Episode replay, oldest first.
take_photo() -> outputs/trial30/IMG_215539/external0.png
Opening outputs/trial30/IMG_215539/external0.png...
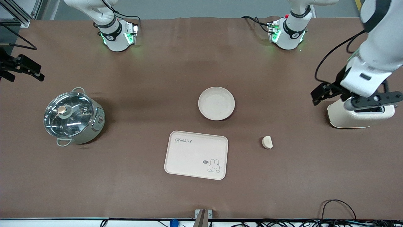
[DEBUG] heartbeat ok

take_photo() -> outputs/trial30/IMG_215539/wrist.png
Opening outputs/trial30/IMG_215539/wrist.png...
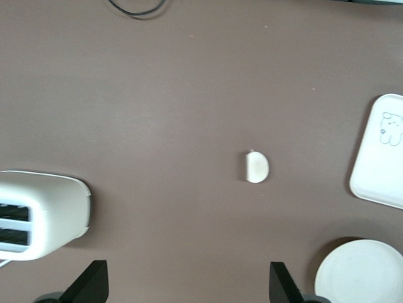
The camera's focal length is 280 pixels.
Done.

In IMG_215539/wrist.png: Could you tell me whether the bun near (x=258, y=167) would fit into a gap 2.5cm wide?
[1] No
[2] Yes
[1] No
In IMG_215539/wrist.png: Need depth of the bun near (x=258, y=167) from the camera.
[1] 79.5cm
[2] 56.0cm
[2] 56.0cm
